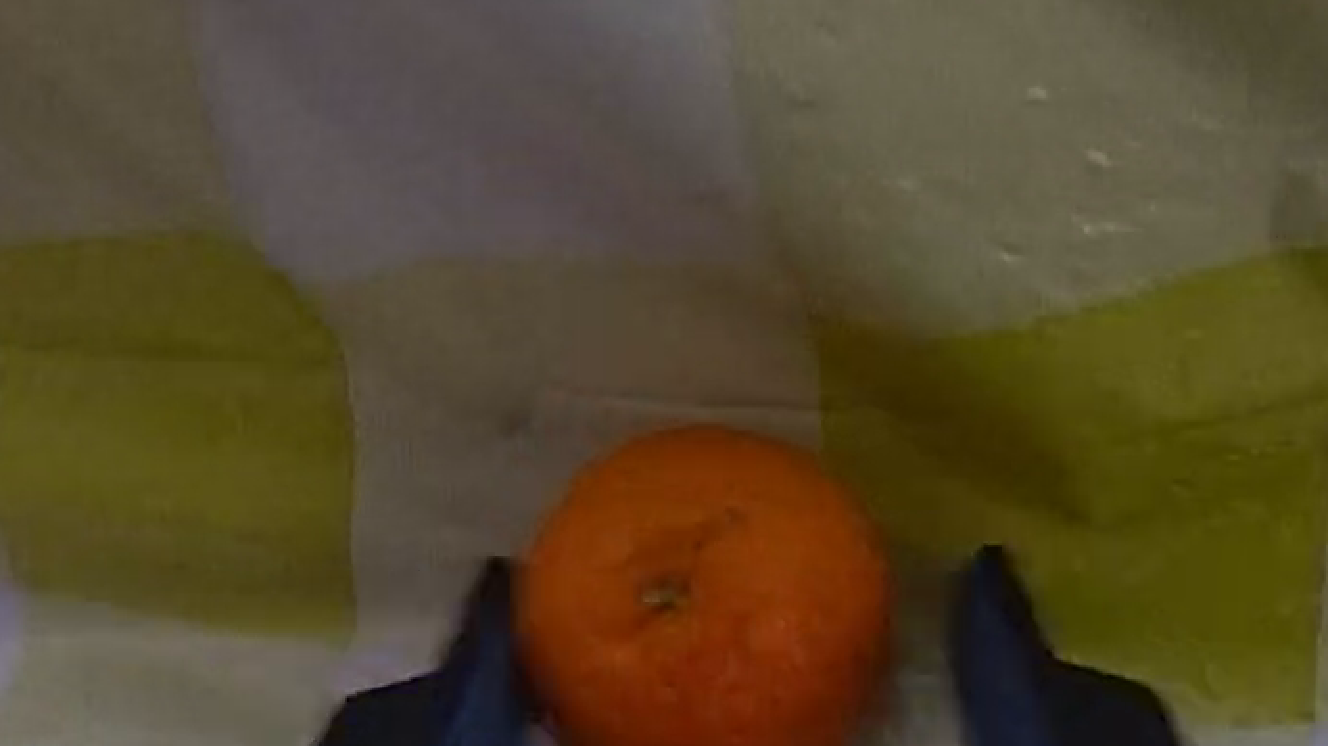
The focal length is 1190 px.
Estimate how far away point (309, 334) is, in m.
0.12
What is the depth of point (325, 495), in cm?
13.1
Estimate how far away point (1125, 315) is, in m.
0.10
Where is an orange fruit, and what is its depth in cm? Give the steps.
Position in the image: (709, 591)
Edges: (537, 533), (870, 699)
Size in pixels = sqrt((870 - 537)^2 + (699 - 533)^2) = 372 px
Actual size: about 3.4 cm
Depth = focal length * actual size / size in pixels = 1190 * 3.4 / 372 = 10.9 cm
